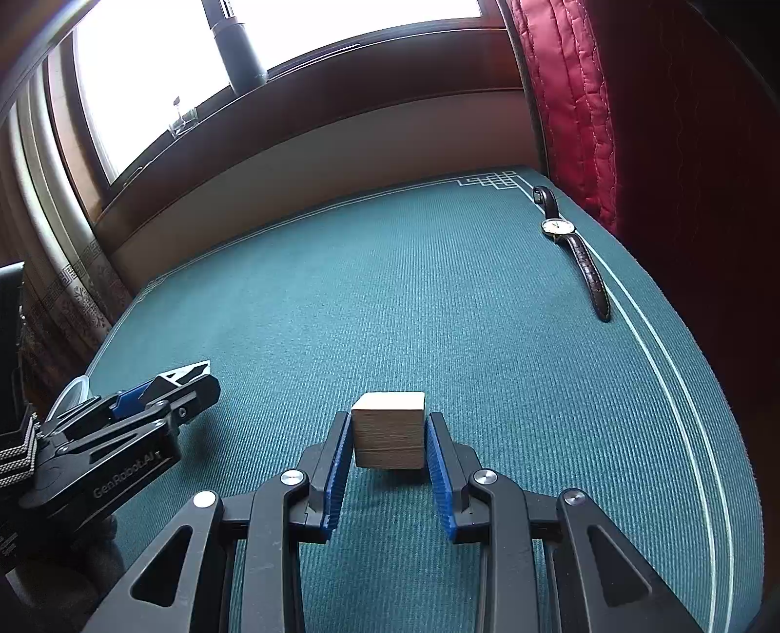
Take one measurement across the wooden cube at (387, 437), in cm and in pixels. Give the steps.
Actual span: about 3.3 cm
Edge pixels: (387, 392), (388, 469)
Span in the image = sqrt((388 - 387)^2 + (469 - 392)^2) = 77 px
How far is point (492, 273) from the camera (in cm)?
20.0
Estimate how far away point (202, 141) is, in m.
0.361
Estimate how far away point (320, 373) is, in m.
0.180
